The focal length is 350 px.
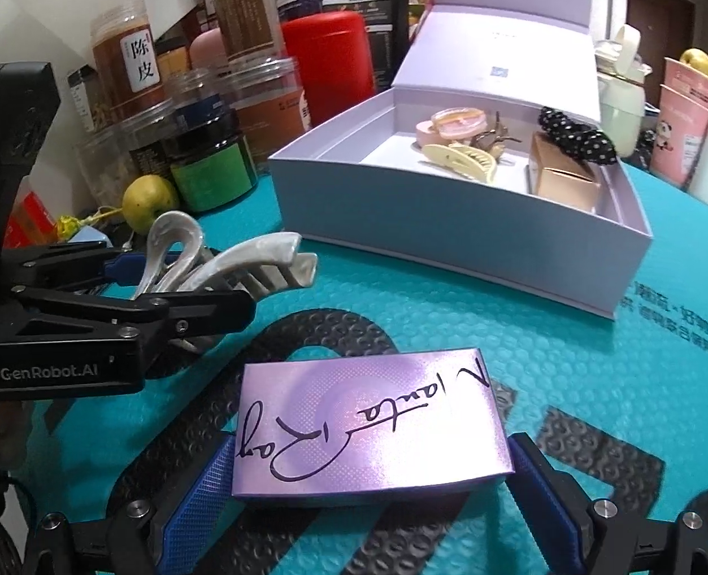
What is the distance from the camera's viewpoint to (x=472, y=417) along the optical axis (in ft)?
0.328

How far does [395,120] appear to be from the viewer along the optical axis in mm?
357

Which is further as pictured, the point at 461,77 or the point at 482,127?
the point at 461,77

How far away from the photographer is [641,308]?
15.9 centimetres

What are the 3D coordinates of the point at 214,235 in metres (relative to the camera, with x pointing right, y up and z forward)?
(-0.107, 0.043, 0.254)

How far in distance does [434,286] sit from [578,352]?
8.5cm

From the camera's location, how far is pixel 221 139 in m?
0.252

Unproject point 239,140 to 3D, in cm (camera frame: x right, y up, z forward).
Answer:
(-9.7, 12.7, 26.8)

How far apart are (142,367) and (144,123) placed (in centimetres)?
27.6

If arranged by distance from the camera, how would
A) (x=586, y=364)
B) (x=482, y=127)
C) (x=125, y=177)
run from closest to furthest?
(x=586, y=364) → (x=482, y=127) → (x=125, y=177)

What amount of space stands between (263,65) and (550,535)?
0.355 metres

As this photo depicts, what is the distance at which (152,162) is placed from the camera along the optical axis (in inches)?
10.92

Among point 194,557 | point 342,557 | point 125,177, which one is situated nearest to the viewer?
point 194,557

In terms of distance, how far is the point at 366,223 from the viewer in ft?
0.661

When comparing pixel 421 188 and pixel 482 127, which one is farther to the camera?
pixel 482 127

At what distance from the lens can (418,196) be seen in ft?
0.570

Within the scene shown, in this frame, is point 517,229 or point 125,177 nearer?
point 517,229

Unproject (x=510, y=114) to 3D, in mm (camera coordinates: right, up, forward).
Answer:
(153, 182, 297)

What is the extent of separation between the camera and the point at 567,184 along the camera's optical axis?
0.204 m

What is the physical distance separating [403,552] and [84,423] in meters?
0.177

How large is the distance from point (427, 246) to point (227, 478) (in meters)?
0.153

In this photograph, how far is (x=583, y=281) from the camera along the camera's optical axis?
155 millimetres

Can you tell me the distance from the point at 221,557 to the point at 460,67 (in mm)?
444
